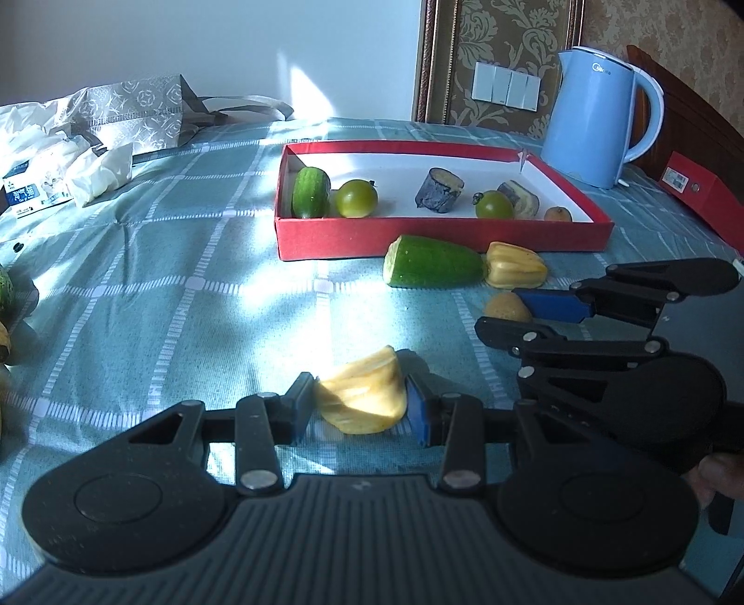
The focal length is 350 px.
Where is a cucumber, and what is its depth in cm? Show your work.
Pixel: (417, 261)
Edge pixels: (434, 239), (434, 287)
Size in pixels = 287 - 239 = 48 px
Physical size ≈ 3.1 cm
Distance from the camera = focal length · physical size / size in pixels = 350 · 3.1 / 48 = 22.6 cm
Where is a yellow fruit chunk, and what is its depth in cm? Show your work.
Pixel: (360, 398)
Edge pixels: (322, 416), (403, 380)
Size in pixels = √((403 - 322)² + (416 - 380)²) = 89 px
Physical size ≈ 3.7 cm
Distance from the camera = focal length · physical size / size in pixels = 350 · 3.7 / 89 = 14.6 cm
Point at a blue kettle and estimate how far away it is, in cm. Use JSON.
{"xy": [587, 137], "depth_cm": 42.9}
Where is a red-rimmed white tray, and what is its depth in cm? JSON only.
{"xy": [399, 166], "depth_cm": 38.7}
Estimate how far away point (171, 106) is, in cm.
40.9
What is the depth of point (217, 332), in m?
0.189
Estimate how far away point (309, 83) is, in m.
0.675
